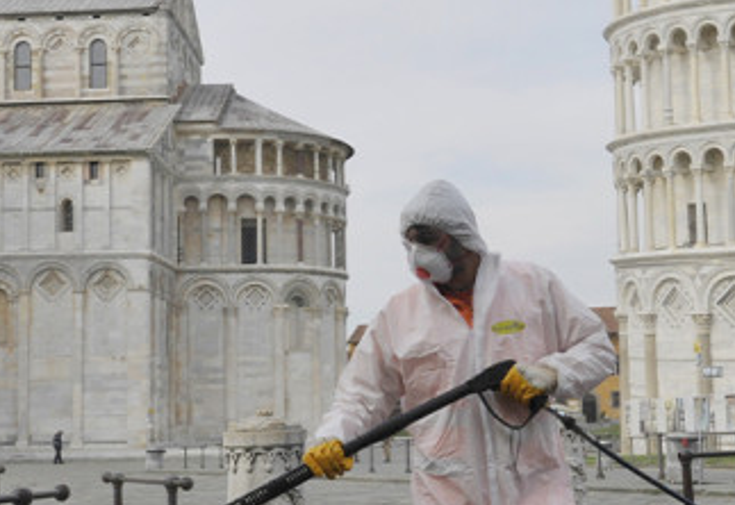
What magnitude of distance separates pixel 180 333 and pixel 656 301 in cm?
2567

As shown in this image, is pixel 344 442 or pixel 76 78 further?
pixel 76 78

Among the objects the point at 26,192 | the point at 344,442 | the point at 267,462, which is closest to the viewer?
the point at 344,442

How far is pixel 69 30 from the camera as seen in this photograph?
214 ft

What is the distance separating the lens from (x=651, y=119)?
49.1 meters

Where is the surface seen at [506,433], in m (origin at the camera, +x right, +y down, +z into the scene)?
(0.44, 0.58, 4.04)

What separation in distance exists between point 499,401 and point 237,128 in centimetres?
6089

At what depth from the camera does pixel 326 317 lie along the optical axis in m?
65.8

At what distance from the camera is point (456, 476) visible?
13.2 ft

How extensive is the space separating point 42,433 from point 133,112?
16052 mm

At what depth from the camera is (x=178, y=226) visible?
2542 inches

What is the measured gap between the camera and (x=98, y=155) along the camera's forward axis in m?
58.3

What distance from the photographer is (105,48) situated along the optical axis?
2561 inches

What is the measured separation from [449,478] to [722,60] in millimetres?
45317

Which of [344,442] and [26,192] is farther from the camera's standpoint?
[26,192]

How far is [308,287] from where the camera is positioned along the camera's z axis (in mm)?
65283

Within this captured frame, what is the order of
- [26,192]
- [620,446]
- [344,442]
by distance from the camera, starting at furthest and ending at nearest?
[26,192]
[620,446]
[344,442]

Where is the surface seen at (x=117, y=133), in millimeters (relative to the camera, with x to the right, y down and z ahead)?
(-11337, -5389, 60319)

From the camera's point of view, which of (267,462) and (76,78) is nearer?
(267,462)

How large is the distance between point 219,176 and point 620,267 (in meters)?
23.1

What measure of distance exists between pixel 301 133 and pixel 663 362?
81.6 ft

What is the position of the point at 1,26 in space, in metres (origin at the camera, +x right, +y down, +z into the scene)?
(-17.63, -10.88, 64.95)

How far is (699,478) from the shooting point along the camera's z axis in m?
25.2
